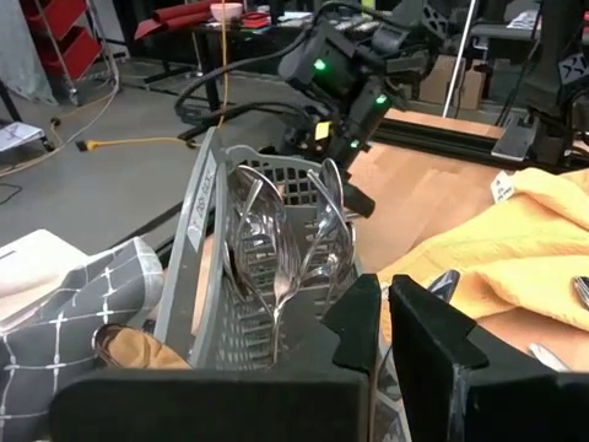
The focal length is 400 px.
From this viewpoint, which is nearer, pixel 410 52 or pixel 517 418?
pixel 517 418

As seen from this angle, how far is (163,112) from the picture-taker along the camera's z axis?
350.6cm

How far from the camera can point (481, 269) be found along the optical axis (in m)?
0.38

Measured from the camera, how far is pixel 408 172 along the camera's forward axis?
62.8 cm

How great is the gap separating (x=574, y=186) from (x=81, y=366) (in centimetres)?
56.1

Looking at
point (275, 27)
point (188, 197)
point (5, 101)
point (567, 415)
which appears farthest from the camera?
point (5, 101)

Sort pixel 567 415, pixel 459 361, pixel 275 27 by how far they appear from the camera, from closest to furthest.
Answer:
pixel 567 415 < pixel 459 361 < pixel 275 27

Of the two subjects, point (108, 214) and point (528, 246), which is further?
point (108, 214)

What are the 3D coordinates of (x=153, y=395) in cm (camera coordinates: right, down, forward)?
(-1.2, 1.5, 3.6)

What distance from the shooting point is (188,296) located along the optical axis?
168 mm

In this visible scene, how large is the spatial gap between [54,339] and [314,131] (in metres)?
0.30

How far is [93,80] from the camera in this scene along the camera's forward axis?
13.451 ft

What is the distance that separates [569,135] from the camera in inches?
21.09

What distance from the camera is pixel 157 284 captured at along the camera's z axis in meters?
0.36

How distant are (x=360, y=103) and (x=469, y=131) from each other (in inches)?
14.82

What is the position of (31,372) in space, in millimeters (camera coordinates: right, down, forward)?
(-188, 109, 305)

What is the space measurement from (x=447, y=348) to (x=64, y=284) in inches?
16.85

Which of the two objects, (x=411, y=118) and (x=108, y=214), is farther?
(x=108, y=214)

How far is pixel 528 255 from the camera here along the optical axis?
1.391 feet

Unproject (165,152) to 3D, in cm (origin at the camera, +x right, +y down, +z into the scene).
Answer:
(-88.0, -46.8, 284.3)

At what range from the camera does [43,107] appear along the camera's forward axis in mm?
3781

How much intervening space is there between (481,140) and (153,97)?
12.075 feet

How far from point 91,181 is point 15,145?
659 millimetres
